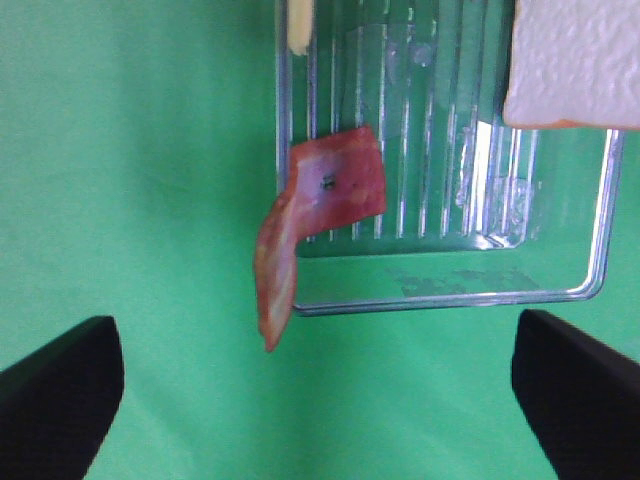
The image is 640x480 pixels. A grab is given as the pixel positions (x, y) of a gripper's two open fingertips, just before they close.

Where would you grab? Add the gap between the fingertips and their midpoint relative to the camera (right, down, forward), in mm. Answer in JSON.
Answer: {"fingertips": [[220, 246], [326, 250]], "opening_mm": 36, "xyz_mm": [-15, 10, 169]}

